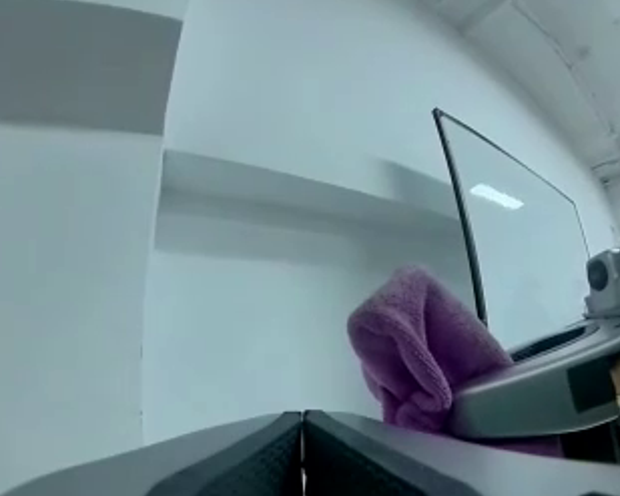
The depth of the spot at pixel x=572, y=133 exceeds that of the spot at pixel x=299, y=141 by 208.1cm.
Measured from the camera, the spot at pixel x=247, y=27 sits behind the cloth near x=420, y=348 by 64.2cm.
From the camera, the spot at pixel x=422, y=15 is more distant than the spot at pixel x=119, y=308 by 115.8cm.
